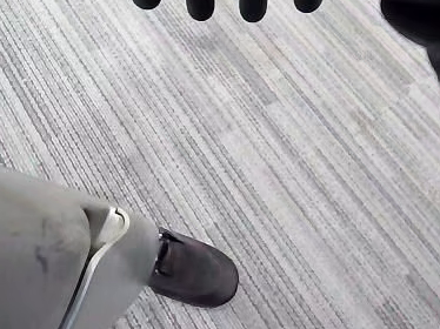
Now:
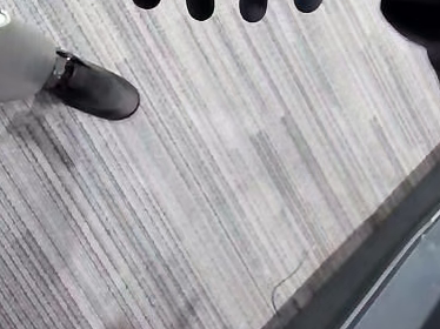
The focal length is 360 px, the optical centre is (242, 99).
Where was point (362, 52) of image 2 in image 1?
out of view
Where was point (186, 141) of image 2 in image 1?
[299, 325]
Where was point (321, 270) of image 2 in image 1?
out of view
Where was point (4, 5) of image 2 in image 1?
[92, 181]
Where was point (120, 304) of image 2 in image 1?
out of view
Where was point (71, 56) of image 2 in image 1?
[162, 232]
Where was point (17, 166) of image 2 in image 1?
out of view
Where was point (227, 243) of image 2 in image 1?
out of view
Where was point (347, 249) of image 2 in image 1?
out of view
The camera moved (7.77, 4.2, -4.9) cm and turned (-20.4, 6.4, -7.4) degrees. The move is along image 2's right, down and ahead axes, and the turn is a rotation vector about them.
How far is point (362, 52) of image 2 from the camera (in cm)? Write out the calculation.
Match in image 1: out of view, so can't triangulate
Depth: about 74.8 cm
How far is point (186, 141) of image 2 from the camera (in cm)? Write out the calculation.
Match in image 1: (299, 325)
Lens distortion: small
Without the rotation = (299, 325) rotated by (20.4, -6.4, 7.4) degrees = (235, 175)
Disparity in x = 235 - 186 = 49 px
Pixels from centre = 235 - 242 = -7 px
Depth = (focal length * move right - pixels from centre * move ahead) / disparity = (360 * 7.77 - (-7) * (-4.9)) / 49 = (2797.2 - 34.3) / 49 = 2762.9 / 49 = 56.4 cm
